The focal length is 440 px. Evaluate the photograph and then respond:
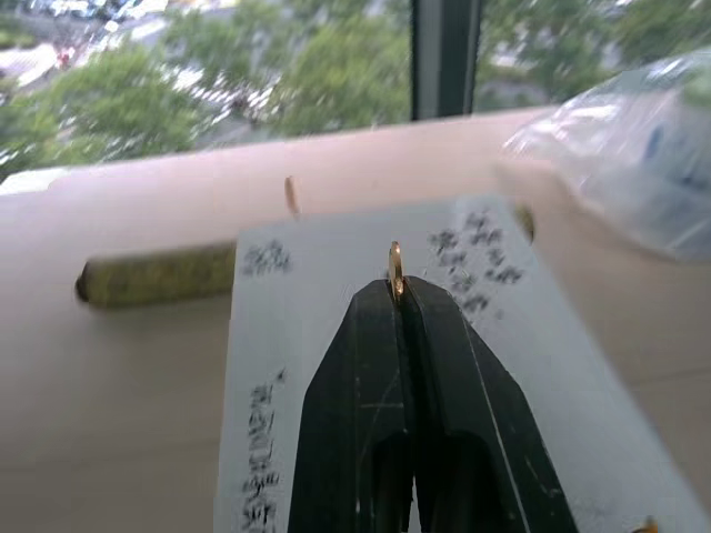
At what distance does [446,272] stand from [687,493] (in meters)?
0.087

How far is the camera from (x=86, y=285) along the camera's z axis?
0.349 m

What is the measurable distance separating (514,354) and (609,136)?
319mm

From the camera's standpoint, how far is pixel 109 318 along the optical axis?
14.19 inches

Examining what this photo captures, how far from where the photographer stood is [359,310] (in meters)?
0.078

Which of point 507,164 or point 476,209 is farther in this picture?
point 507,164

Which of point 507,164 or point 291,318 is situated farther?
point 507,164

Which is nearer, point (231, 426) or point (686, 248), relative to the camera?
point (231, 426)

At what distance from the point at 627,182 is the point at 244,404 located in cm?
33.2

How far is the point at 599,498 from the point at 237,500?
0.262ft

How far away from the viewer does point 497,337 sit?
0.441ft

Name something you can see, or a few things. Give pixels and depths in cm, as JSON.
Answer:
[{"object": "gold coin", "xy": [396, 260], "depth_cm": 11.8}]

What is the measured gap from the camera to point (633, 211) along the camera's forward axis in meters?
0.330

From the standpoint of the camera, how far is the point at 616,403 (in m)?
0.110

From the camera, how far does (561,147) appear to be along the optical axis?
0.404 m

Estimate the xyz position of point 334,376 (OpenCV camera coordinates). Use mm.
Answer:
(-3, 17, 67)

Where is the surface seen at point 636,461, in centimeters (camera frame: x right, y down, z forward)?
(6.2, 4.3, 9.8)

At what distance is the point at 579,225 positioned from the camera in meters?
0.403
